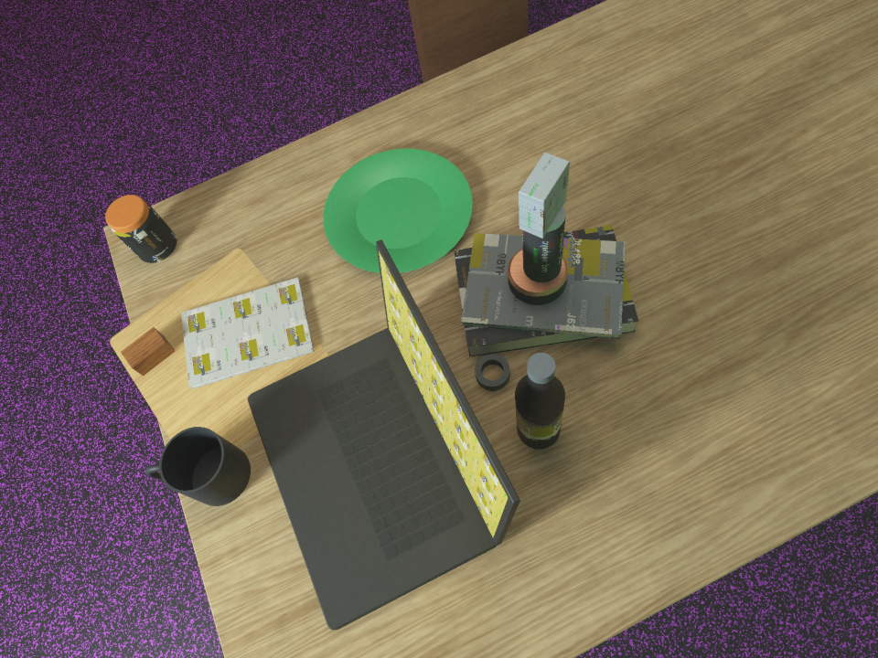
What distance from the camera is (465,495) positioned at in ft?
2.846

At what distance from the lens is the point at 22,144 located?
8.440 ft

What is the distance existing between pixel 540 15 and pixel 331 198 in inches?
71.77

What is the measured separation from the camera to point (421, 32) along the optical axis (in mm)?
2079

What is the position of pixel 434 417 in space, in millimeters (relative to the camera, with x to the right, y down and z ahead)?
(-6, 121, 895)

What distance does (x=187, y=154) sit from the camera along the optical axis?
8.003 feet

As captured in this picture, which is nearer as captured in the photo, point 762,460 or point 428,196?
point 762,460

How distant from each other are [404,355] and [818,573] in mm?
1294

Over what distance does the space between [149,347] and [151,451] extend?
1.078 meters

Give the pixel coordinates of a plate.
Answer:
(398,209)

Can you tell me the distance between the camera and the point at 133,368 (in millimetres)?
995

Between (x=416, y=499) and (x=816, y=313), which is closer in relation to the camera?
(x=416, y=499)

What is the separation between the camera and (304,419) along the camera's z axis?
943 millimetres

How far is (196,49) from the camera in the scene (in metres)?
2.687

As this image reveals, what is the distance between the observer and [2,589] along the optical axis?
181.9cm

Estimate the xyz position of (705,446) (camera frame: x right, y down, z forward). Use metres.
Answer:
(0.355, 0.157, 0.868)

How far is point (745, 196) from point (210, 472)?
914mm

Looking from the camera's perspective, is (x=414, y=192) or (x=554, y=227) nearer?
(x=554, y=227)
